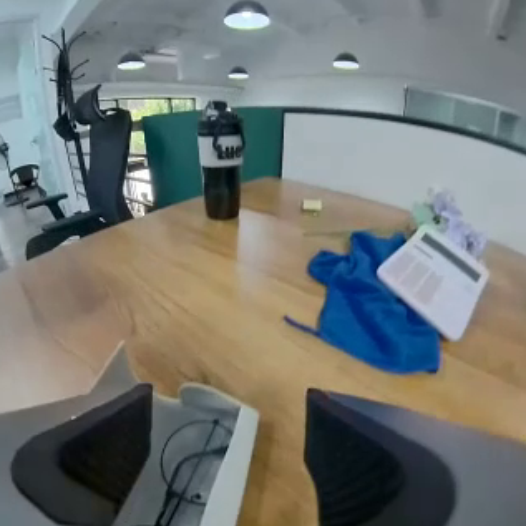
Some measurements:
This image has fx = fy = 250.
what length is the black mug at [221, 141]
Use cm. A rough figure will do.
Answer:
approximately 22 cm
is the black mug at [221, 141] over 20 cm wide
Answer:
no
